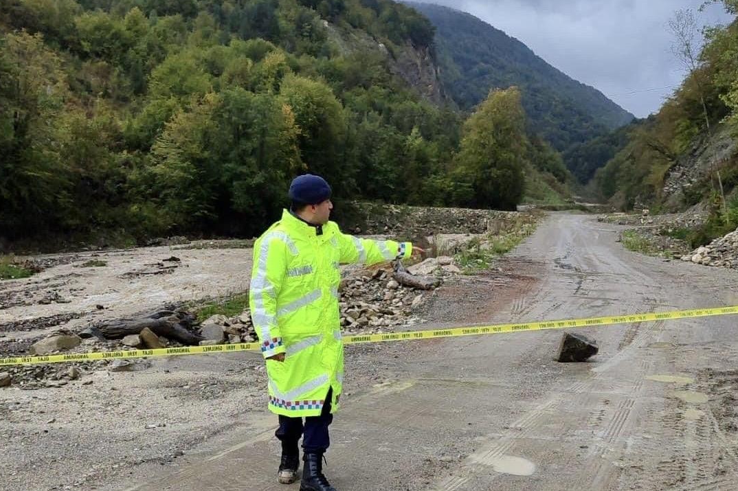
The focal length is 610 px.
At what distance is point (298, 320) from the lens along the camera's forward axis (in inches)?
135

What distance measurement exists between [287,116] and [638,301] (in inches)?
1468

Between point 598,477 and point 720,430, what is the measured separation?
150 cm

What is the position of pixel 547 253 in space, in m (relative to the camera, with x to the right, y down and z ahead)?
(6.51, 0.30, 22.35)

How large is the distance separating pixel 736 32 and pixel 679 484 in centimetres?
3458

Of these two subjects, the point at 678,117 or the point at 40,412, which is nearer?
the point at 40,412

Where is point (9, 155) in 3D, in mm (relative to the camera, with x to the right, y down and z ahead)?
(-18290, -4588, 30771)

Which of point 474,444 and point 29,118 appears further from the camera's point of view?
point 29,118

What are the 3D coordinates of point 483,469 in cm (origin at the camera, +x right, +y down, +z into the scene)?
(74, 145, 395)

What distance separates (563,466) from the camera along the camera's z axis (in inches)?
157

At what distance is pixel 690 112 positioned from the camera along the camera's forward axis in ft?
169

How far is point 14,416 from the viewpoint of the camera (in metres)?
5.26

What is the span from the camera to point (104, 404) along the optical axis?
5666 mm

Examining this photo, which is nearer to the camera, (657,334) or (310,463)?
(310,463)

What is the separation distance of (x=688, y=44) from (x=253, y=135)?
87.9 feet

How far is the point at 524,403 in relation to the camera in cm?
549

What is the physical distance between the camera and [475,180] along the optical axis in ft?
220

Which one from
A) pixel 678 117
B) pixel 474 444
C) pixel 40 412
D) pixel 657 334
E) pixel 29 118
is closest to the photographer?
pixel 474 444

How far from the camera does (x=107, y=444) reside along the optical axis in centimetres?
451

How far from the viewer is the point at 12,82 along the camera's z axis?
31.5 m

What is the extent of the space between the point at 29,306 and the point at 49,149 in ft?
72.9

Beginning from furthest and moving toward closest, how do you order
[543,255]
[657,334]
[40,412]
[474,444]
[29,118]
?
[29,118] → [543,255] → [657,334] → [40,412] → [474,444]

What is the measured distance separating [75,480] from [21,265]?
22.2 m
